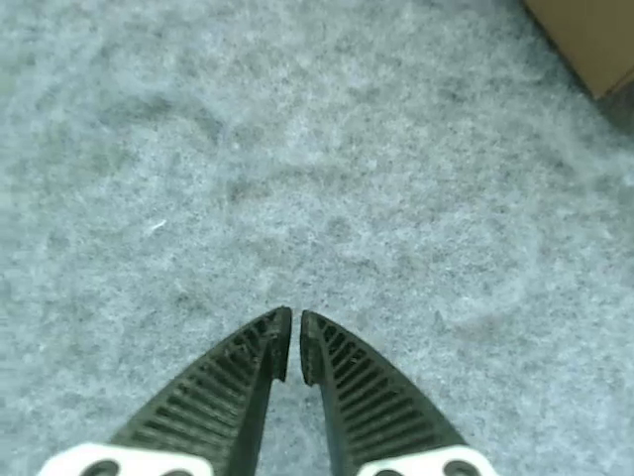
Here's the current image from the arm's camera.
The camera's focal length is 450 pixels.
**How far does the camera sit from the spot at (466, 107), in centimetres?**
14.4 centimetres.

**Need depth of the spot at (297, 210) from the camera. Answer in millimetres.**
143 millimetres.

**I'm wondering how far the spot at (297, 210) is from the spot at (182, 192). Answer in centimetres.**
3.9 centimetres.

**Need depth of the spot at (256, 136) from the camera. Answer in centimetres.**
14.7 centimetres.

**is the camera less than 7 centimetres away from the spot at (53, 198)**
No.

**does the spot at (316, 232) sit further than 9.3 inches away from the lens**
No.

